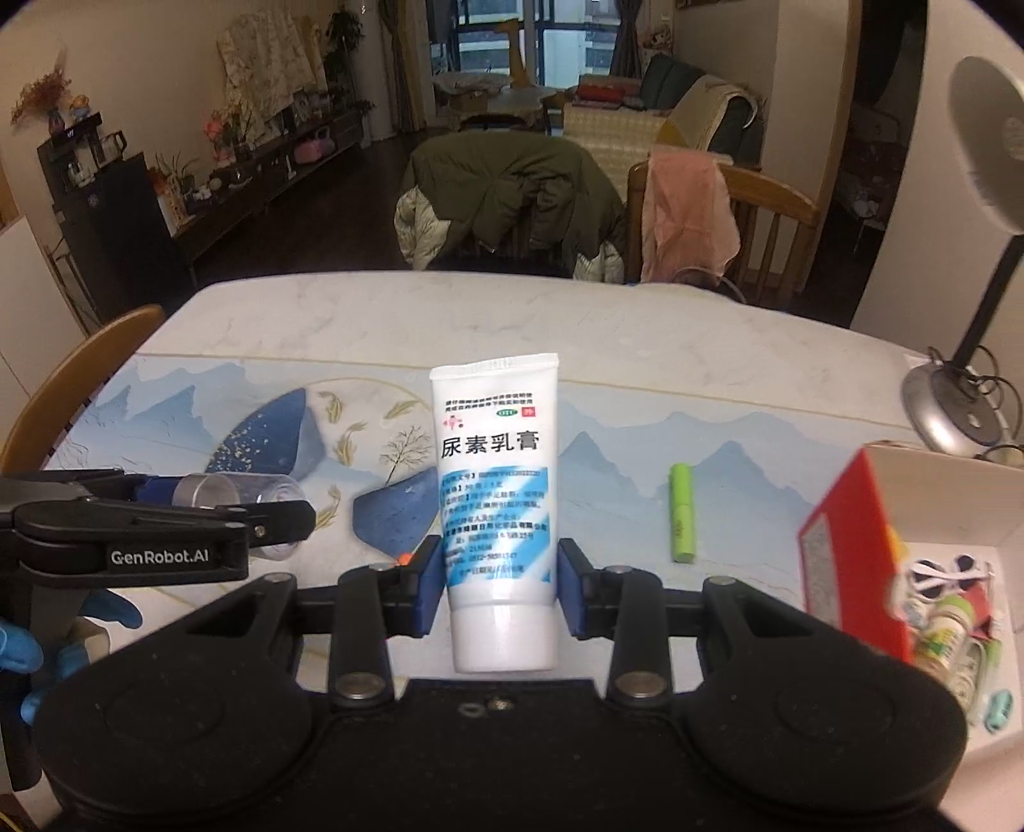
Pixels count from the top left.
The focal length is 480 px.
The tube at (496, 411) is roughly 3.5 cm across.
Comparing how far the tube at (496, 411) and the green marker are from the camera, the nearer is the tube.
